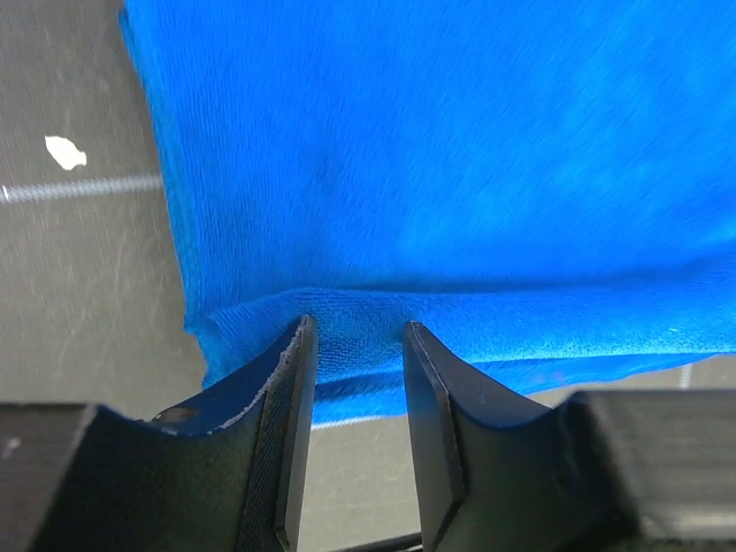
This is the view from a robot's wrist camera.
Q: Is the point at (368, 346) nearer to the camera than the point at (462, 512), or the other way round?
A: The point at (462, 512).
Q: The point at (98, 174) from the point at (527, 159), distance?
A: Roughly 0.150 m.
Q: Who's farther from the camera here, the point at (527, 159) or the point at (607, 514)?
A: The point at (527, 159).
